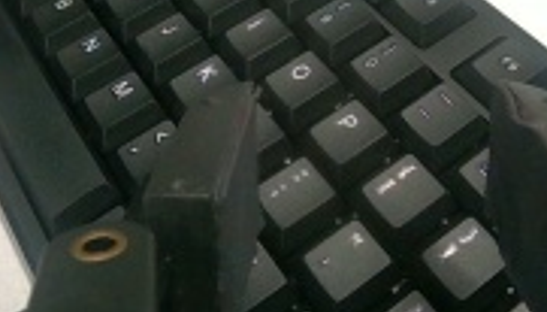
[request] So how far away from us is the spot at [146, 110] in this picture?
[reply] About 0.160 meters.
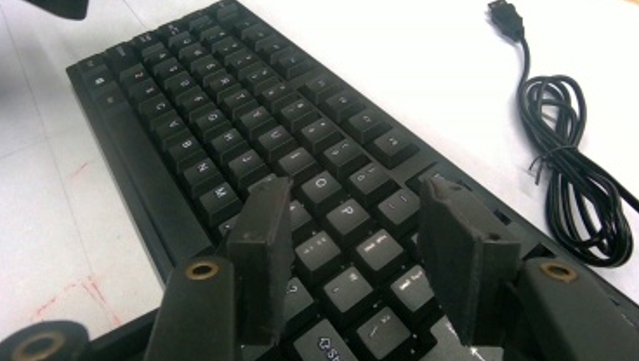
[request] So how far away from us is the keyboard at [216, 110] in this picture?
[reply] About 0.199 meters.
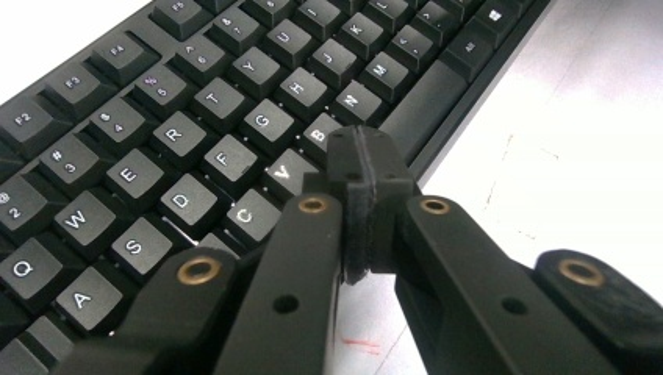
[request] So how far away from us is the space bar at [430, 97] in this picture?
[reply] About 0.132 meters.
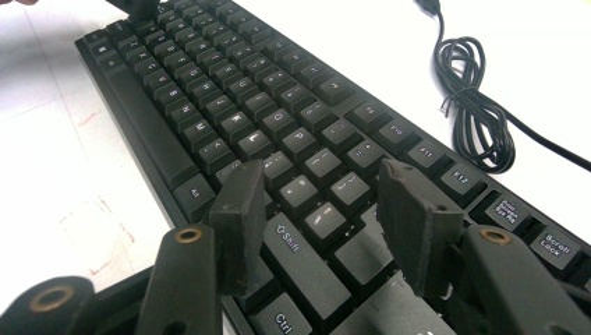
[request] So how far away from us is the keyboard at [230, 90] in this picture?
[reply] About 0.185 meters.
